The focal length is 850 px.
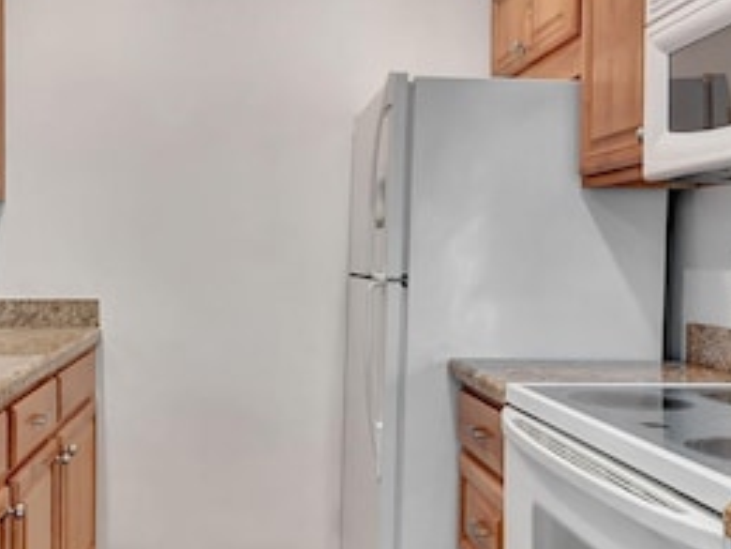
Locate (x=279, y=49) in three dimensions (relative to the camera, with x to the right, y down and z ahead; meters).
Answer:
(-0.32, -0.81, 2.99)

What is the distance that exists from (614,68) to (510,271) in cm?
56

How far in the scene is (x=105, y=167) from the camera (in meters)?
2.93

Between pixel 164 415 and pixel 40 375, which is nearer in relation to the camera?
pixel 40 375

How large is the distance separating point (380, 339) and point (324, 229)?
82 cm

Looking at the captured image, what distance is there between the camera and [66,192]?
2.91m

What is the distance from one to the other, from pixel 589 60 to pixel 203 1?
142 cm

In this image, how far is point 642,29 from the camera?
6.48 ft

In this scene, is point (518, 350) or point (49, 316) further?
point (49, 316)

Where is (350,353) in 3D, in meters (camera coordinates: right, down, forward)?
(-0.06, 0.26, 2.82)

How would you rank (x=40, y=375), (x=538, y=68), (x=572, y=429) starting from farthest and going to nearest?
(x=538, y=68), (x=40, y=375), (x=572, y=429)

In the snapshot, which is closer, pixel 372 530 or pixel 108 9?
pixel 372 530

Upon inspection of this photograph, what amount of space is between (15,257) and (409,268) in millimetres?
1511

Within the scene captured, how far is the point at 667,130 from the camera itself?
1784 mm

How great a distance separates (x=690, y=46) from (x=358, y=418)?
1433 millimetres

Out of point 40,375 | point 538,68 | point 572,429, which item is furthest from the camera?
point 538,68

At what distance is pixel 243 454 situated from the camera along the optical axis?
302cm

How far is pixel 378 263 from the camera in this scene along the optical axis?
2347 mm

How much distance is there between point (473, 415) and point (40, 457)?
42.9 inches

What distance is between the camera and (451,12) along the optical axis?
307cm

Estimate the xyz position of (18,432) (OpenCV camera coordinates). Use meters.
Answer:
(-0.79, 0.36, 1.86)

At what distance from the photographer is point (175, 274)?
2.97 meters

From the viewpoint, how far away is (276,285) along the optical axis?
3.01 metres
